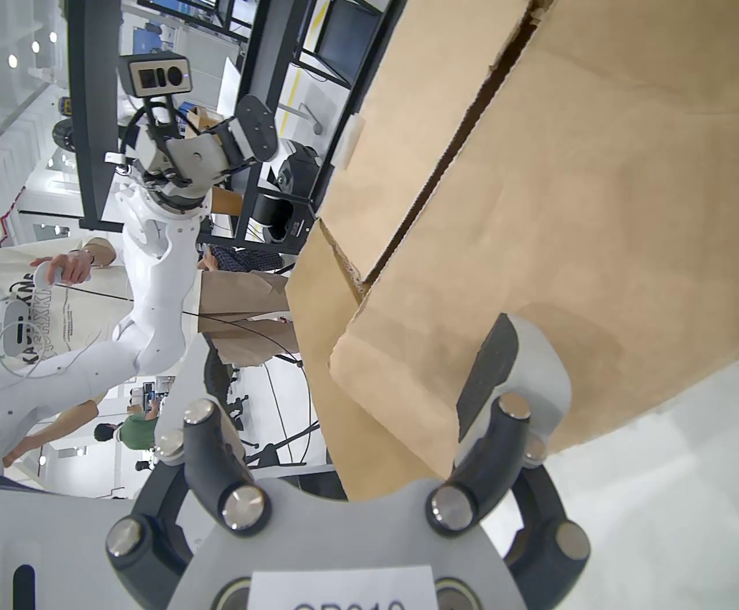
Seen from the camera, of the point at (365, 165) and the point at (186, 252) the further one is the point at (186, 252).
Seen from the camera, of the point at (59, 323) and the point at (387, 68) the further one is the point at (59, 323).
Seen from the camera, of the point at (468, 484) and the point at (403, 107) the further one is the point at (403, 107).
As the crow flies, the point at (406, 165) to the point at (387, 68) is 0.10 meters.
